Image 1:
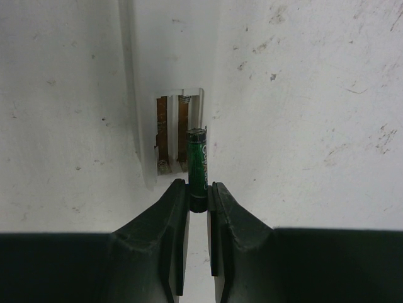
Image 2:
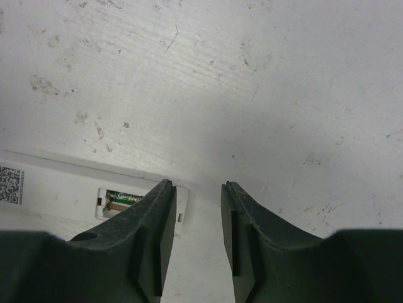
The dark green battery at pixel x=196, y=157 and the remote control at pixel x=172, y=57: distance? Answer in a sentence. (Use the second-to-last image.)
In the real scene, the dark green battery at pixel x=196, y=157 and the remote control at pixel x=172, y=57 are separated by 0.046 m, point to point.
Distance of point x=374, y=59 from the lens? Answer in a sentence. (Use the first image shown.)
Point x=374, y=59 appears at a camera distance of 0.172 m.
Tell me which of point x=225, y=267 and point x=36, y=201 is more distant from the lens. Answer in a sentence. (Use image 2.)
Measured from the camera, the farther of point x=225, y=267 and point x=36, y=201 is point x=225, y=267.
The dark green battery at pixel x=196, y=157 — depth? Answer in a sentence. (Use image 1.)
Looking through the camera, the dark green battery at pixel x=196, y=157 is about 0.129 m away.
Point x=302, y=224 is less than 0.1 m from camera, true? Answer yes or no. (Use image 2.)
No
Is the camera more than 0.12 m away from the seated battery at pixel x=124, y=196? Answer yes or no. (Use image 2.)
Yes
